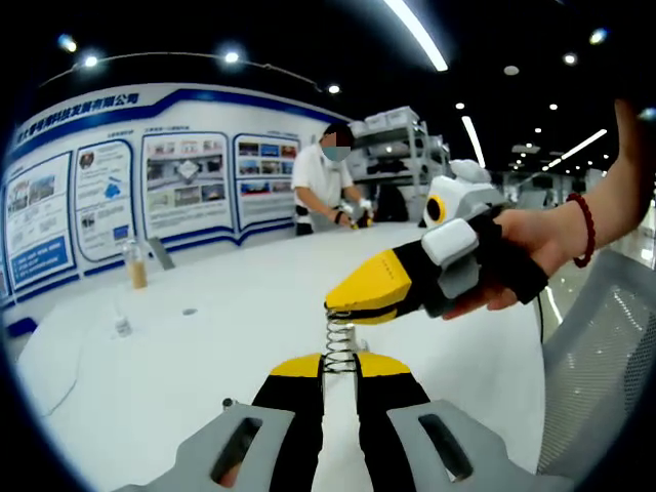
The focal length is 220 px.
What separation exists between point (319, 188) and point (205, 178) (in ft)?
4.139

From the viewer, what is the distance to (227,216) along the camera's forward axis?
2.085 m

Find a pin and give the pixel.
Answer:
(349, 330)

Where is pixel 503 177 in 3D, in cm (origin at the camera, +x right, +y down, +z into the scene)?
(399.1, -172.2, 372.0)

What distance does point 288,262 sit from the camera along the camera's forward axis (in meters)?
0.768

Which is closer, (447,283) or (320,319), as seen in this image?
(447,283)

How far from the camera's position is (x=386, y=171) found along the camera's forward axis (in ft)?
7.488

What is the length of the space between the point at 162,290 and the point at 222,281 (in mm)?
223

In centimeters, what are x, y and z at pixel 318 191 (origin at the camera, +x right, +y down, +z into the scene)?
(-10.8, -43.2, 151.8)

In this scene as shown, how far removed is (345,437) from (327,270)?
0.514 meters

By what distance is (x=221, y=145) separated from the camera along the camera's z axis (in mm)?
1891

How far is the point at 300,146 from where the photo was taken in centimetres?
268.8

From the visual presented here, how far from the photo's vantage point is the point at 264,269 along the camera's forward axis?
2.335 feet

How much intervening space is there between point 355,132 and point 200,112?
73.78 inches

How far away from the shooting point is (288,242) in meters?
1.222

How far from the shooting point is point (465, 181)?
168 millimetres

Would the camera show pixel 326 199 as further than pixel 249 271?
Yes

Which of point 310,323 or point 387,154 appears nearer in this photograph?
point 310,323
